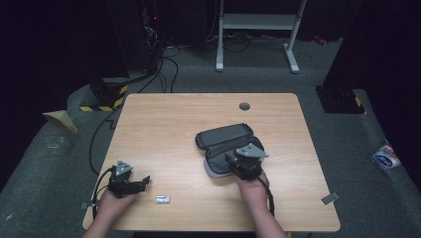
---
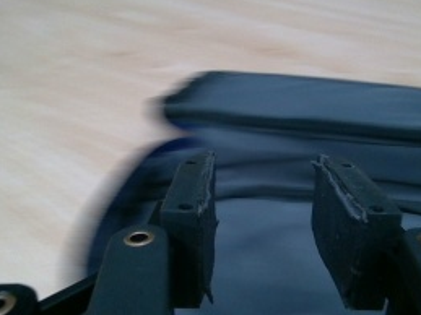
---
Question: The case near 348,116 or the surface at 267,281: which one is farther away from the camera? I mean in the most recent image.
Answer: the case near 348,116

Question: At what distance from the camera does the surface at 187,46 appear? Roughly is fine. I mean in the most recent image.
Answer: 337 millimetres

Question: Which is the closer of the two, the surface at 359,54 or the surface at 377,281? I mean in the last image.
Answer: the surface at 377,281

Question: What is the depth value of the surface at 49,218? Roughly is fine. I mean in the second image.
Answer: 217 millimetres

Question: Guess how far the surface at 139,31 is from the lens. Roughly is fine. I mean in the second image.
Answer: 364 millimetres

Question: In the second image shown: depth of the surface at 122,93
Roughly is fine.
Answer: 296 millimetres

